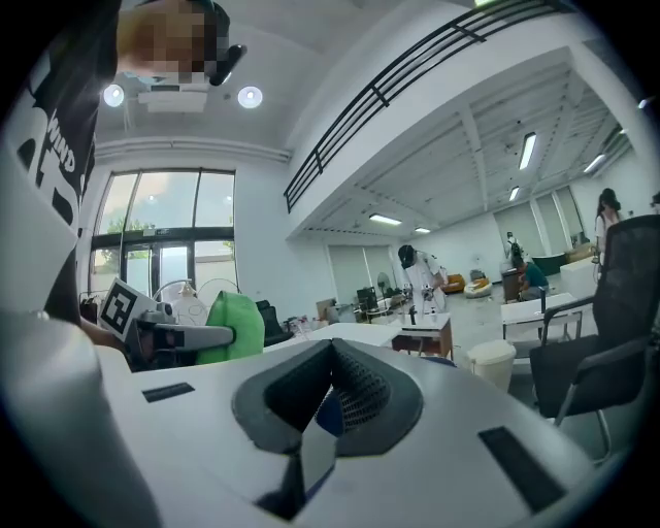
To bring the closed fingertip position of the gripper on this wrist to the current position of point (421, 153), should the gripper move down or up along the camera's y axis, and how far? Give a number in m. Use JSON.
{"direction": "up", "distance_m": 1.731}

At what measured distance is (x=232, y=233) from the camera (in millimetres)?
3367

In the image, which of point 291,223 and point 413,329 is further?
point 291,223

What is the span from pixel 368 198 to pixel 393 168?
2.316 feet

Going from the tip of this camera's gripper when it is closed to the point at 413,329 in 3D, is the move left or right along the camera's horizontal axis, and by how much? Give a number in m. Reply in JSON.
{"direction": "right", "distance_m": 0.829}

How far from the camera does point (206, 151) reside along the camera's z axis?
2887 mm

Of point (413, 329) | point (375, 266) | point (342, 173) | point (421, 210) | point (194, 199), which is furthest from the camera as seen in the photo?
point (375, 266)

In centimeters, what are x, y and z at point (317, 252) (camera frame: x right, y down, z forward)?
(-41.9, -34.9, 432.0)

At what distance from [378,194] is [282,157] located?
10.248ft

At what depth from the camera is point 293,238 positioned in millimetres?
3981

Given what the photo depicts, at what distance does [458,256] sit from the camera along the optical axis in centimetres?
477.9

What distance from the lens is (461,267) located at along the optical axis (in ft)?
15.42

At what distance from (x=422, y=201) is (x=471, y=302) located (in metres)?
3.13

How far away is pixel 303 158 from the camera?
11.028 feet

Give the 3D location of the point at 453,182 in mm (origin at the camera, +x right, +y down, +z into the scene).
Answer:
(2620, -1794, 2669)

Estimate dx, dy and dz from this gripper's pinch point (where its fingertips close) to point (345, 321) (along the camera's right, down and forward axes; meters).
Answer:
(0.328, 1.268, 3.428)

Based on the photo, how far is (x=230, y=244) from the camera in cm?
336.0

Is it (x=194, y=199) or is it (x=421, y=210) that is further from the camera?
(x=421, y=210)

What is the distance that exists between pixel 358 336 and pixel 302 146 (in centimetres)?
431.7

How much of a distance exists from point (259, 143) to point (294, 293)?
4.17 meters

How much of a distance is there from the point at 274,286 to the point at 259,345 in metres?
3.51

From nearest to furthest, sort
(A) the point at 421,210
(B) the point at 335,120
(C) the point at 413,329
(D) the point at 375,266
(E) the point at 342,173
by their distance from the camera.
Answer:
(C) the point at 413,329 < (E) the point at 342,173 < (B) the point at 335,120 < (A) the point at 421,210 < (D) the point at 375,266

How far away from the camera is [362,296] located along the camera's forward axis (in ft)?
15.00

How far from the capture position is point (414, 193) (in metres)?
3.08

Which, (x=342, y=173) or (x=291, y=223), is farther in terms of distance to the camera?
(x=291, y=223)

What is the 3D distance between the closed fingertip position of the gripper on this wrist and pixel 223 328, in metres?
0.15

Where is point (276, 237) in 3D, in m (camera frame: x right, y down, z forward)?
(-1.370, -0.670, 3.735)
